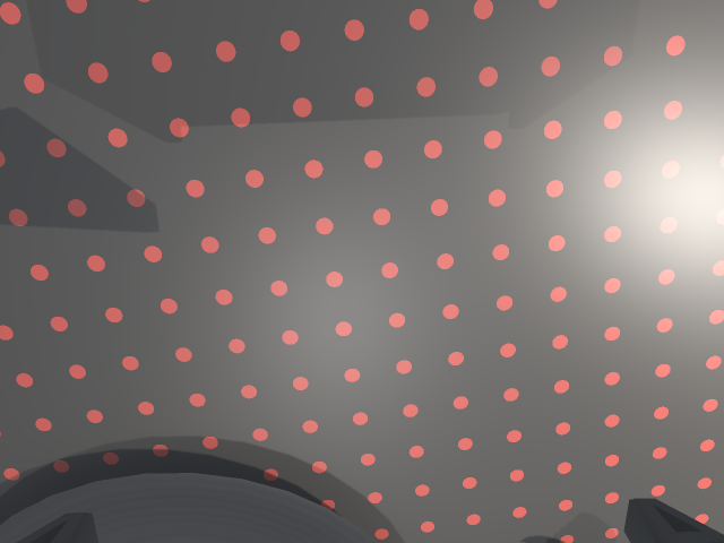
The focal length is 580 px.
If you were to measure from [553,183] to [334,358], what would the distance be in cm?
10.0

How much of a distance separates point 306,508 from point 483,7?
7.39 inches

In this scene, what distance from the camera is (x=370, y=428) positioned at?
0.229m

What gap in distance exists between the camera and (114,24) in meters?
0.173

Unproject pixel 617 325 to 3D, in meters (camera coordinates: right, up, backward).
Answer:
(0.096, -0.020, -0.218)

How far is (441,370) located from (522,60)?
113mm

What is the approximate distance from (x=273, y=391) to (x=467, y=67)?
0.134 metres

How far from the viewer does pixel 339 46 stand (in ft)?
0.586

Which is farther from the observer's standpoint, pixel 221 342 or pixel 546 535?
pixel 546 535

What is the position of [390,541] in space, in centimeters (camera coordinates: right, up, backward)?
(1.2, -11.6, -25.1)

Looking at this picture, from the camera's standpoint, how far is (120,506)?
8.75 inches

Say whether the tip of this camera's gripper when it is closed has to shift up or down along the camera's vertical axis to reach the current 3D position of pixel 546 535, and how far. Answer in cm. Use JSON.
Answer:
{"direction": "down", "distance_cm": 7.0}

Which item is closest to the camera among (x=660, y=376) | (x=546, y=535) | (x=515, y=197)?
(x=515, y=197)

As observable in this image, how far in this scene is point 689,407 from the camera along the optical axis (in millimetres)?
233

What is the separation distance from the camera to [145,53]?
17.7 cm

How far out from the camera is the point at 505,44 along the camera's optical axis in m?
0.181

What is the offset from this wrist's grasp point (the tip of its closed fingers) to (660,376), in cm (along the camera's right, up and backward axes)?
(11.6, 0.4, -12.2)

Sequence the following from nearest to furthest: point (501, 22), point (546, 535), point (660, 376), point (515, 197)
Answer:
1. point (501, 22)
2. point (515, 197)
3. point (660, 376)
4. point (546, 535)

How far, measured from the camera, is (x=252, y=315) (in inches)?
8.25

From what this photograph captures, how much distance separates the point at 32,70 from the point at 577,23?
16.7 centimetres

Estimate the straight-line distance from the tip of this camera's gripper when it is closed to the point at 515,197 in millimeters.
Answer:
128

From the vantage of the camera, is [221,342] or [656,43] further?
[221,342]

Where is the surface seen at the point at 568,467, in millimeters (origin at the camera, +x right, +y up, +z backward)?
(86, -81, -241)

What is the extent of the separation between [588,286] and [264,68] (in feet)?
0.445

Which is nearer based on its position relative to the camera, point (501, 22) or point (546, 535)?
point (501, 22)

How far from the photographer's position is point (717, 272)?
8.36 inches

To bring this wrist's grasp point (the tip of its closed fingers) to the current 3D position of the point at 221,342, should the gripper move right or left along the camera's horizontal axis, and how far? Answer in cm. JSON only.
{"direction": "left", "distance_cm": 5.2}
